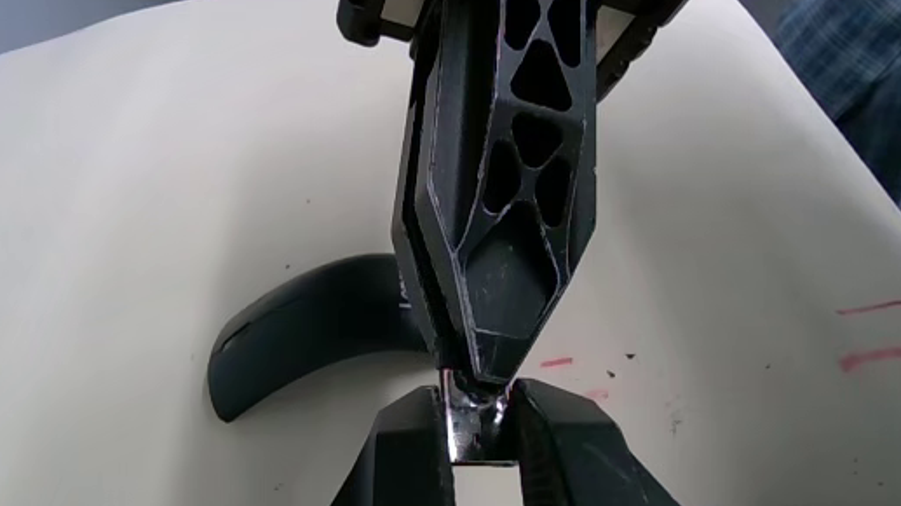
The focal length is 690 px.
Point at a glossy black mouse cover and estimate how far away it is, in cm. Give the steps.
Pixel: (305, 332)
Endpoints: (285, 282), (316, 369)
Apparent size = √((316 - 285)² + (369 - 282)²) = 92 px
Real size ≈ 3.5 cm
Distance = focal length · real size / apparent size = 690 · 3.5 / 92 = 26.2 cm
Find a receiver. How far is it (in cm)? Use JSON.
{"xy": [476, 430], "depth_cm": 9.7}
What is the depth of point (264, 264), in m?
0.333
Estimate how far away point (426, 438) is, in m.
0.079
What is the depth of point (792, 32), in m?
0.686
